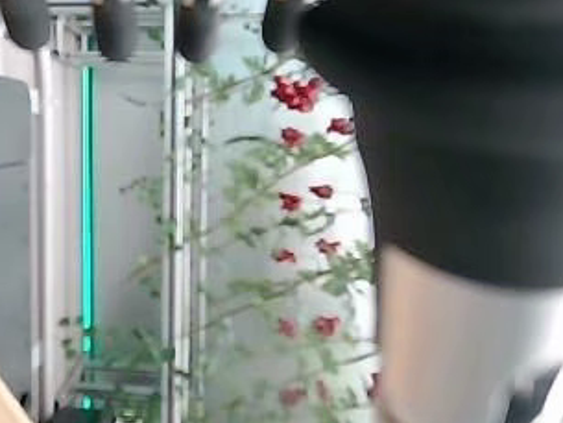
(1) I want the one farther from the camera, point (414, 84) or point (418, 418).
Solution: Point (418, 418).
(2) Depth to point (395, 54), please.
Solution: About 0.080 m.
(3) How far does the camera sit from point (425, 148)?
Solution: About 0.085 m.
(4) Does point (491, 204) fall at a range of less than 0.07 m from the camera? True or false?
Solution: False.
